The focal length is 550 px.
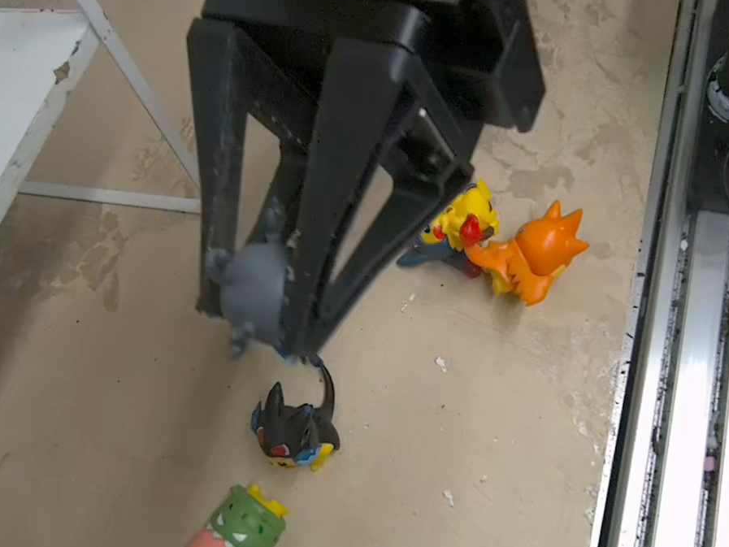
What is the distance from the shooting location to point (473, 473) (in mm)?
322

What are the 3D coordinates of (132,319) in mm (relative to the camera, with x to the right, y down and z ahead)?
(-175, 34, 421)

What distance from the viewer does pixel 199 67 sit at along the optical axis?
0.163 meters

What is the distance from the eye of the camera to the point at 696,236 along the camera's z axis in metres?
0.372

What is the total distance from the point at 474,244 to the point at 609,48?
0.811 ft

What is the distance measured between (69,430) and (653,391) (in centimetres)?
39.4

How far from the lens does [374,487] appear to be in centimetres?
32.8

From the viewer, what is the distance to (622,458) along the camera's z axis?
315 millimetres

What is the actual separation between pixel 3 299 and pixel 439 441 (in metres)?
0.365

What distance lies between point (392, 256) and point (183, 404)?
262mm

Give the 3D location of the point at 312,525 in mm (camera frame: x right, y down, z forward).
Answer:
(-32, 145, 324)

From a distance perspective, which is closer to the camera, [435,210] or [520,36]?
[520,36]

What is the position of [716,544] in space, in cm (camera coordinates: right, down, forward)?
(19.4, 14.0, 28.2)

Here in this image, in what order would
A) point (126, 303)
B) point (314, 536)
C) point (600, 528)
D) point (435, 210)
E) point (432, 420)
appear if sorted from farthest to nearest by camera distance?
point (126, 303) > point (432, 420) > point (314, 536) > point (600, 528) > point (435, 210)

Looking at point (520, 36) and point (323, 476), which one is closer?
point (520, 36)

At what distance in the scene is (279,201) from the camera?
0.194 meters

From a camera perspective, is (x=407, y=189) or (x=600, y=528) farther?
(x=600, y=528)

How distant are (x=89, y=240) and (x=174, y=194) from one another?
0.253 feet

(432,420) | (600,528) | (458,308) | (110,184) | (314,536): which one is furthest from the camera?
(110,184)

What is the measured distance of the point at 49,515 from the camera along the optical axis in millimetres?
358

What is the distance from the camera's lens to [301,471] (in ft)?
1.121

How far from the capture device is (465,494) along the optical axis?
0.316m

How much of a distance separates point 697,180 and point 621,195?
50 mm
